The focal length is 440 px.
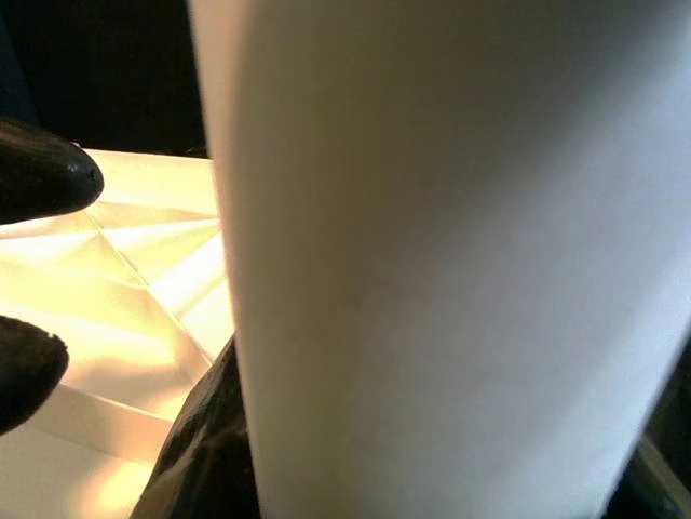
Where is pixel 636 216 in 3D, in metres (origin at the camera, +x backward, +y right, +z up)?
(-0.045, 0.030, 0.004)

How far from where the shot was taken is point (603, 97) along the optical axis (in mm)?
41

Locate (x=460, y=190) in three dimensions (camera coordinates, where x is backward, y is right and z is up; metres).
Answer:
(-0.045, 0.012, 0.006)

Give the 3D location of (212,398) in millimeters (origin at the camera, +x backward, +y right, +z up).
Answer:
(-66, -20, -22)

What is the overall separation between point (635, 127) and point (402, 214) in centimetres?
2.4

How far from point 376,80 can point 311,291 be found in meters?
0.023

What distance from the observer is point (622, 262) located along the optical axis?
0.157ft

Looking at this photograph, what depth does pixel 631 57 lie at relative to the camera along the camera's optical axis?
0.039 metres

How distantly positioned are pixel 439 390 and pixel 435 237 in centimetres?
2.0

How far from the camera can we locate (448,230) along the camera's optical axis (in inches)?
1.84

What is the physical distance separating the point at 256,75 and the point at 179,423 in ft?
0.175

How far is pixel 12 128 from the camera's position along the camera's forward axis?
9.5 cm

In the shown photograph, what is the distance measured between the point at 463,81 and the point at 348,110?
0.011 meters

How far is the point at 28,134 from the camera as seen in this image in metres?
0.097

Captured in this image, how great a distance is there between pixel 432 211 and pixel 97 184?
9.5 centimetres

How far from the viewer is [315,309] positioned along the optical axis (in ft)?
0.165

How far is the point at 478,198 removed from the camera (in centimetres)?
4.5

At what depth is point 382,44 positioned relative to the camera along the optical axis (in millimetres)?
37
